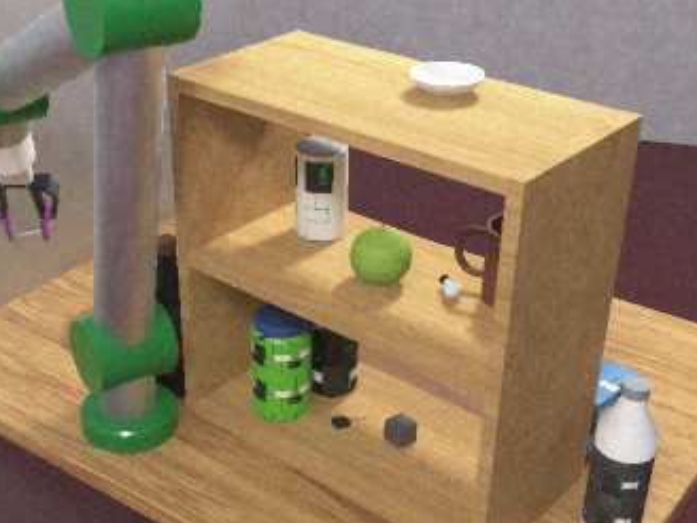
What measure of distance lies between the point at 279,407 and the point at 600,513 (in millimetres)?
414

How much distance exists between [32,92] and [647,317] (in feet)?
3.246

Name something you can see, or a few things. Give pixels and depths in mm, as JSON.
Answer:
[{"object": "can", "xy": [321, 190], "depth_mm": 1352}, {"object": "bowl", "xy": [447, 77], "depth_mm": 1241}, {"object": "bottle", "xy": [621, 468], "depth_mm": 1219}, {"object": "jar", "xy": [281, 362], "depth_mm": 1380}]

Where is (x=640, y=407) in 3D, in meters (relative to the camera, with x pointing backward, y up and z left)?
(-1.204, -0.157, -0.312)

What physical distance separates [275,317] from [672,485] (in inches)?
20.81

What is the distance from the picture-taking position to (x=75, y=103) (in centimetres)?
172.7

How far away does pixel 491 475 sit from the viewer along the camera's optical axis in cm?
115.9

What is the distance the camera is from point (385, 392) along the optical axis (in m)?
1.497

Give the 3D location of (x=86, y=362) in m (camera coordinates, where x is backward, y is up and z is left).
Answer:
(-1.358, -0.126, 0.329)

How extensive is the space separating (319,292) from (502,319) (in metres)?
0.273

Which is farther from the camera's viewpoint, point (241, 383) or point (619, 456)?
point (241, 383)

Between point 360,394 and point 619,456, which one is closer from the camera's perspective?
point 619,456

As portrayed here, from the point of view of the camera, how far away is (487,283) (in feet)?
4.108

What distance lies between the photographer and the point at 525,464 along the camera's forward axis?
1223 mm

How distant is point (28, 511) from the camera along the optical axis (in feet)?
6.229

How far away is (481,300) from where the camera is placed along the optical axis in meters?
1.270

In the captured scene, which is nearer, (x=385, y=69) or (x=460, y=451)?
(x=385, y=69)

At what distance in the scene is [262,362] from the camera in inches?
54.66
